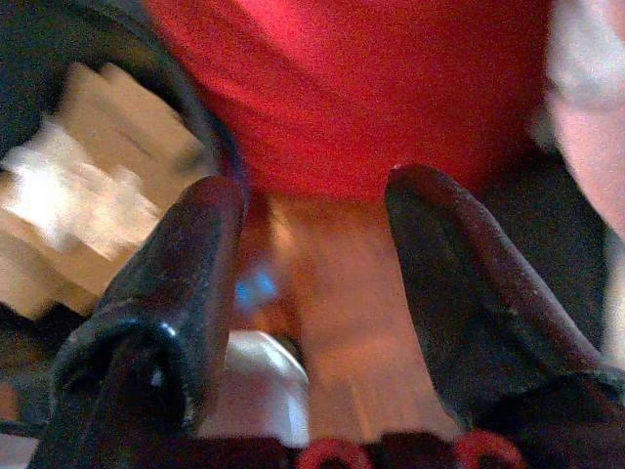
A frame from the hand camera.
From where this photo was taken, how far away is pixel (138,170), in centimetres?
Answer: 41.5
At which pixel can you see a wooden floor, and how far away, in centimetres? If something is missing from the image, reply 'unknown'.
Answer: (332,321), 56.0 cm
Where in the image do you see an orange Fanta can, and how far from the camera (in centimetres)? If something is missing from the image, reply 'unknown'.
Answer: unknown
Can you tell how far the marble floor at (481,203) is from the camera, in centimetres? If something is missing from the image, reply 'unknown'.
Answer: unknown
